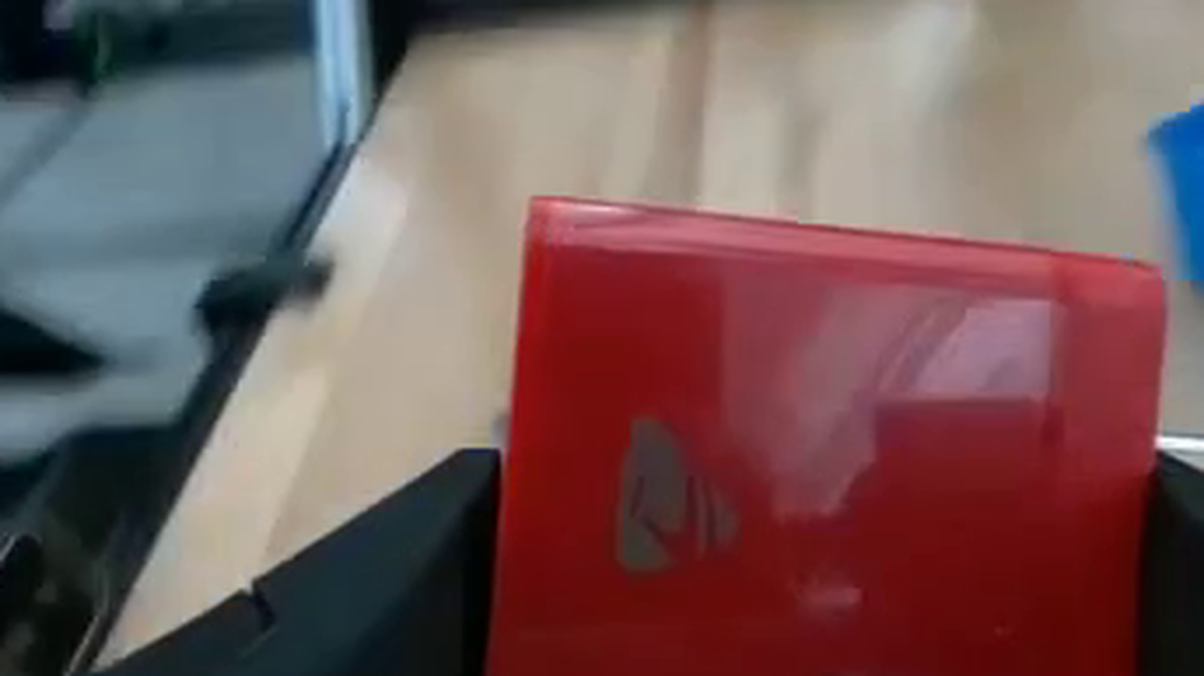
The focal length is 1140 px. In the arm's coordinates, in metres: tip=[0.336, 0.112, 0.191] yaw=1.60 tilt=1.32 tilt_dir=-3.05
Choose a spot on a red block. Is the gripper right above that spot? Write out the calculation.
Red block: at (813, 488)
Spot straight below the gripper: (801, 492)
Offset right in the image ~ 0.003 m
Offset up in the image ~ -0.013 m
Image right, in the arm's axes = (cos(yaw), sin(yaw)) = (cos(1.60), sin(1.60)) = (-0.029, 1.000)
Image up, in the arm's axes = (-sin(yaw), cos(yaw)) = (-1.000, -0.029)
Move = offset right * image right + offset up * image up = 0.003 * (-0.029, 1.000) + (-0.013) * (-1.000, -0.029) = (0.013, 0.003) m
Goal = tip + move = (0.336, 0.112) + (0.013, 0.003) = (0.349, 0.115) m
Distance to move = sqrt(0.013**2 + 0.003**2) = 0.013 m
Lined up (within 0.02 m)? 0.013 < 0.02, so yes
